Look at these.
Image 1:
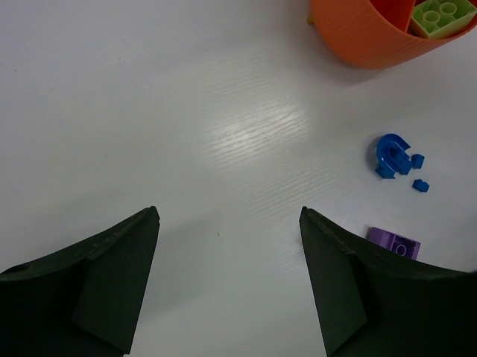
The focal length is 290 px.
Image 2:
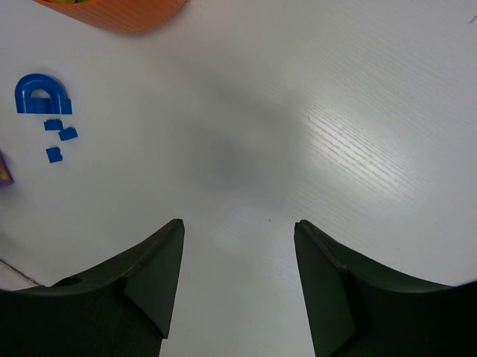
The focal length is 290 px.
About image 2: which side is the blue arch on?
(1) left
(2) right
1

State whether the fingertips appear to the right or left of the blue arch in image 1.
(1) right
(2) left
2

